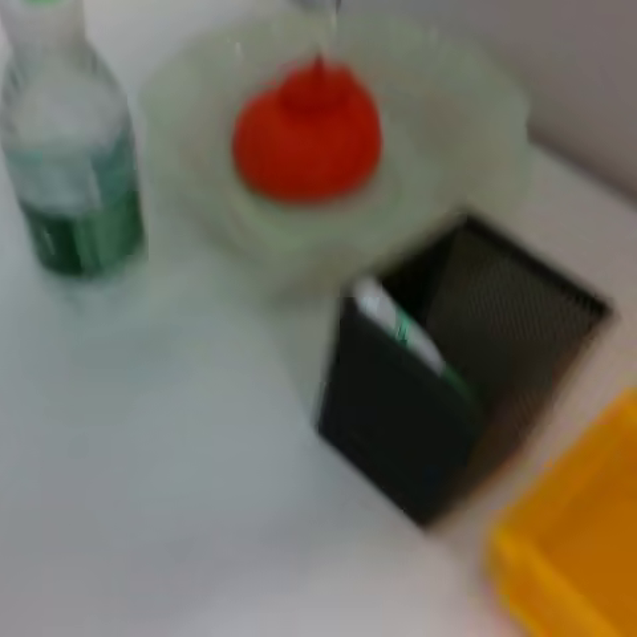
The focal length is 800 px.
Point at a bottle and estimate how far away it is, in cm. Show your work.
Position in the image: (68, 174)
Endpoints: (1, 144), (131, 131)
Apparent size = √((131 - 1)² + (144 - 131)²) = 131 px
Physical size ≈ 5.8 cm
Depth = focal length · physical size / apparent size = 800 · 5.8 / 131 = 35.4 cm
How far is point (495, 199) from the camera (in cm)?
44.9
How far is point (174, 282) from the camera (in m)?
0.46
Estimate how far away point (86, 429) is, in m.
0.40
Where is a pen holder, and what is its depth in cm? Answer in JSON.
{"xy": [451, 385], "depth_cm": 27.8}
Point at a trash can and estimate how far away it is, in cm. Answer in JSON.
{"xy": [577, 572], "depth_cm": 34.6}
